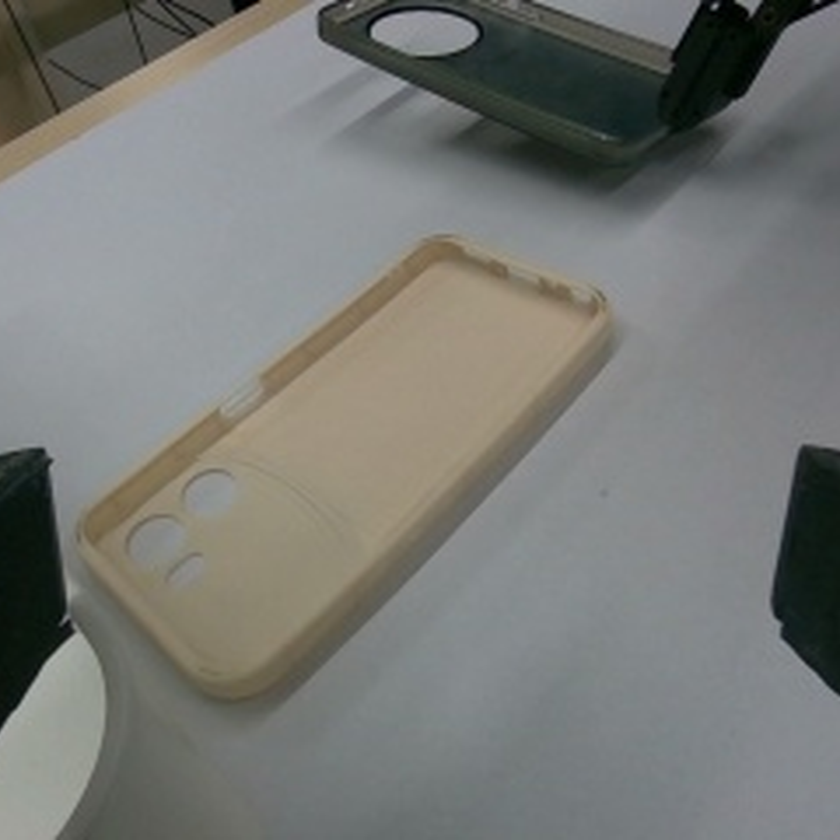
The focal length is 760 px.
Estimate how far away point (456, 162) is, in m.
0.337
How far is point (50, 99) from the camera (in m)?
1.628
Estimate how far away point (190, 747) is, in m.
0.178
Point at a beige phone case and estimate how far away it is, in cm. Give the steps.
Position in the image: (292, 505)
Endpoints: (144, 629), (571, 283)
Size in pixels = sqrt((571 - 144)^2 + (629 - 283)^2) = 550 px
True size ≈ 17.2 cm
Depth = focal length * true size / size in pixels = 760 * 17.2 / 550 = 23.8 cm
